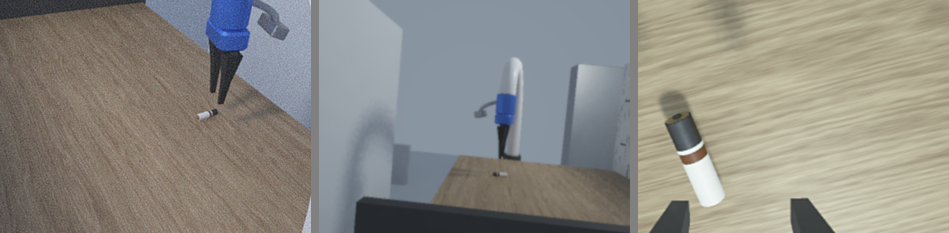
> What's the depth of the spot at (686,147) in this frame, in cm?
19.7 centimetres
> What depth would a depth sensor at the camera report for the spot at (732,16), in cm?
19.3 centimetres
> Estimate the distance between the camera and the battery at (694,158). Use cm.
20.0 centimetres
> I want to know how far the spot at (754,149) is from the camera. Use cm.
21.8 centimetres
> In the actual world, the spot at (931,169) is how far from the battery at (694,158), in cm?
13.0 centimetres
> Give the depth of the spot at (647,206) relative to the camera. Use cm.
22.0 centimetres
